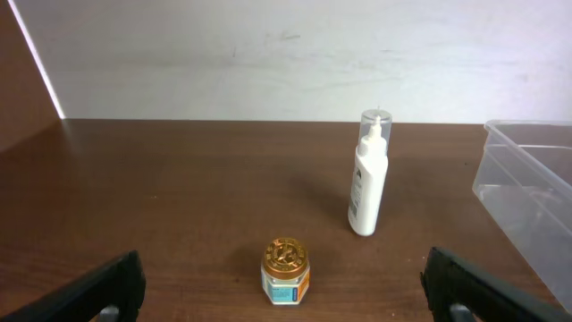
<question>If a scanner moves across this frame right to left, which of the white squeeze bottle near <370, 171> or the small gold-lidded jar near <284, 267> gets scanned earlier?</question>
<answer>the white squeeze bottle</answer>
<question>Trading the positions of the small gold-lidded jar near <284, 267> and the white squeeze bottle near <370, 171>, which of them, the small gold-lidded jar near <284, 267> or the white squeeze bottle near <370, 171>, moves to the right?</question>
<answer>the small gold-lidded jar</answer>
